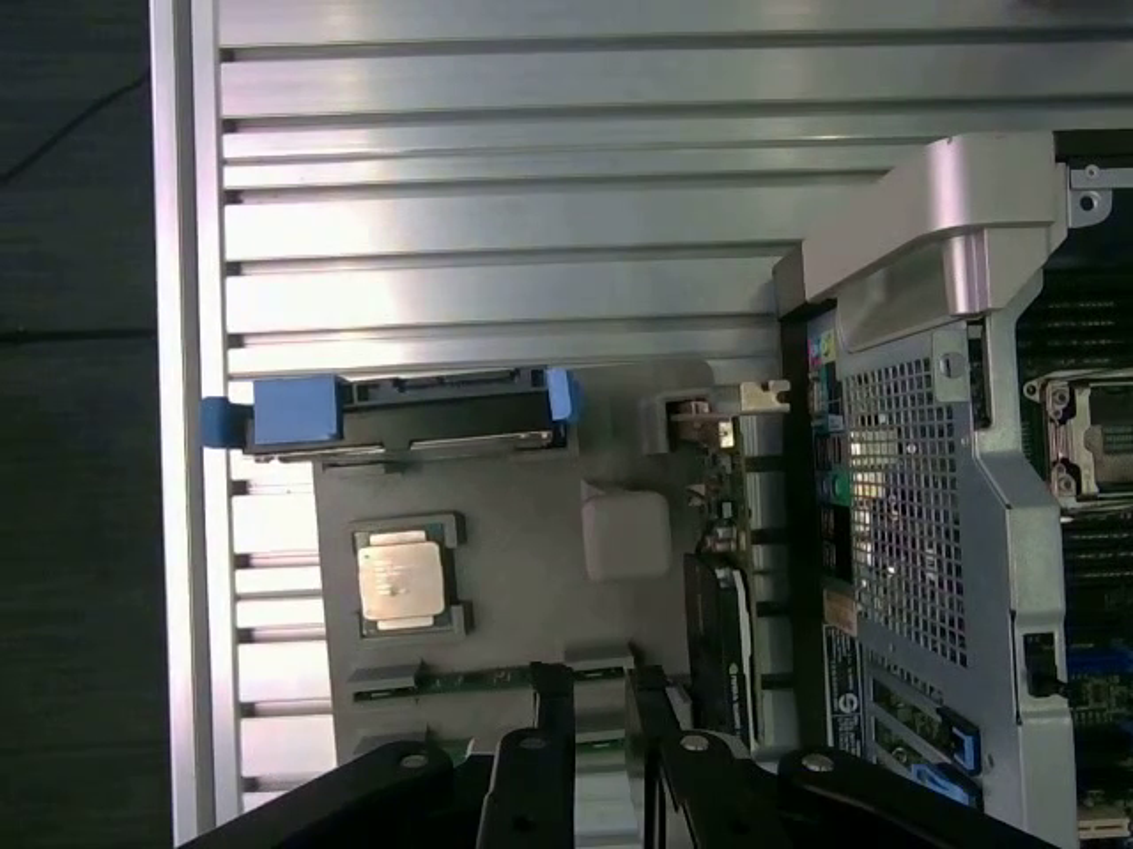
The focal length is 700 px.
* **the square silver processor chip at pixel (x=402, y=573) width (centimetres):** 4.3
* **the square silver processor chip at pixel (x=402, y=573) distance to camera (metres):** 0.356
